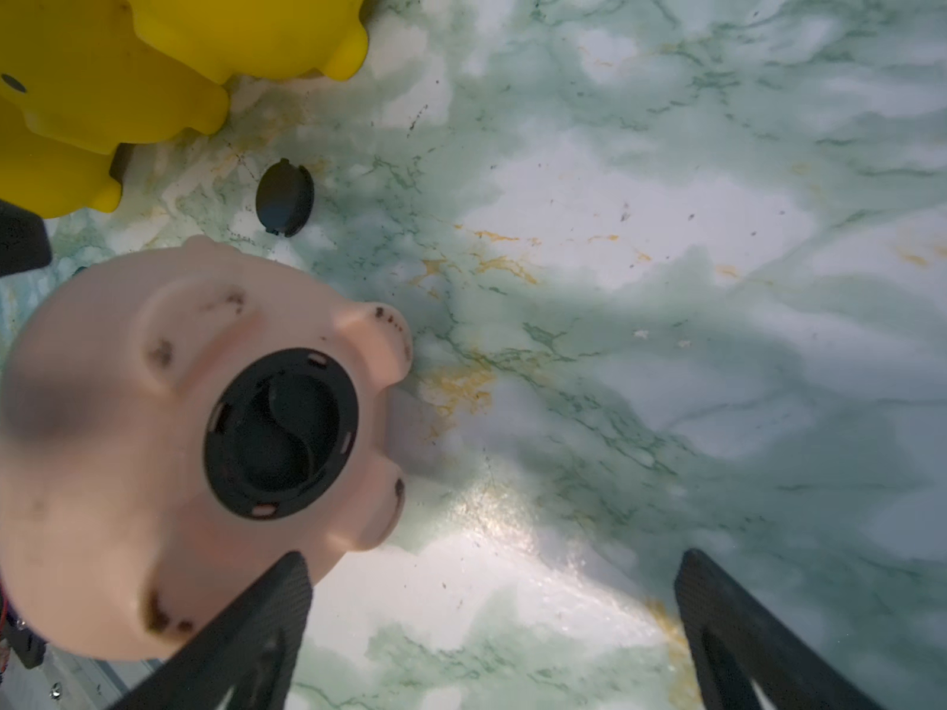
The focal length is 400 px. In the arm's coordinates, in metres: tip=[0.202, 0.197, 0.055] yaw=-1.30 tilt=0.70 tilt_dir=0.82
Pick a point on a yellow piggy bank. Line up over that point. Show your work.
Yellow piggy bank: pixel (261, 38)
Where the gripper would land: (539, 518)
Error right in the picture ≈ -0.097 m
Error up in the picture ≈ 0.167 m
Picture right, in the arm's axes = (cos(yaw), sin(yaw)) = (cos(-1.30), sin(-1.30)) = (0.267, -0.964)
Picture up, in the arm's axes = (-sin(yaw), cos(yaw)) = (0.964, 0.267)
Move = error right × picture right + error up × picture up = -0.097 × (0.267, -0.964) + 0.167 × (0.964, 0.267) = (0.135, 0.138) m
Goal = tip + move = (0.202, 0.197) + (0.135, 0.138) = (0.337, 0.335) m
Distance to move = √(0.135² + 0.138²) = 0.193 m
Already lined up (within 0.02 m)? 0.193 ≥ 0.02, so no
